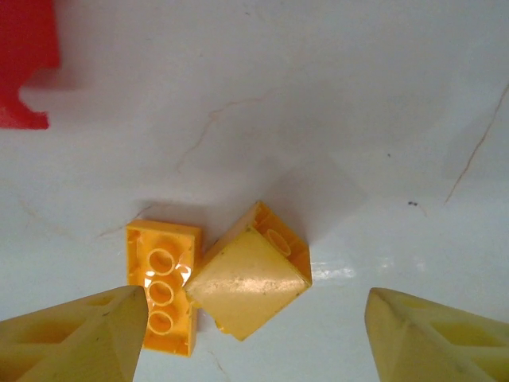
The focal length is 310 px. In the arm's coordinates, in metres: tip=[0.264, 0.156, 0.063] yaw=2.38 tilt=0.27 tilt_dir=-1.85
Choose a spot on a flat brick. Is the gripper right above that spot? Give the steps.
Flat brick: at (163, 286)
Spot straight below the gripper: (263, 274)
Error right in the picture ≈ -0.049 m
Error up in the picture ≈ -0.023 m
Picture right, in the arm's axes = (cos(yaw), sin(yaw)) = (cos(2.38), sin(2.38)) = (-0.724, 0.690)
Picture up, in the arm's axes = (-sin(yaw), cos(yaw)) = (-0.690, -0.724)
Move = error right * picture right + error up * picture up = -0.049 * (-0.724, 0.690) + (-0.023) * (-0.690, -0.724) = (0.051, -0.017) m
Target = tip + move = (0.264, 0.156) + (0.051, -0.017) = (0.315, 0.139) m
Length of the move = sqrt(0.051^2 + (-0.017)^2) = 0.054 m
Lined up (within 0.02 m)? 0.054 >= 0.02, so no
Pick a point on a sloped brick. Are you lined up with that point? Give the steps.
Sloped brick: at (250, 278)
Spot straight below the gripper: (263, 274)
Error right in the picture ≈ -0.004 m
Error up in the picture ≈ -0.003 m
Picture right, in the arm's axes = (cos(yaw), sin(yaw)) = (cos(2.38), sin(2.38)) = (-0.724, 0.690)
Picture up, in the arm's axes = (-sin(yaw), cos(yaw)) = (-0.690, -0.724)
Move = error right * picture right + error up * picture up = -0.004 * (-0.724, 0.690) + (-0.003) * (-0.690, -0.724) = (0.005, -0.001) m
Target = tip + move = (0.264, 0.156) + (0.005, -0.001) = (0.269, 0.155) m
Length of the move = sqrt(0.005^2 + (-0.001)^2) = 0.005 m
Lined up (within 0.02 m)? 0.005 < 0.02, so yes
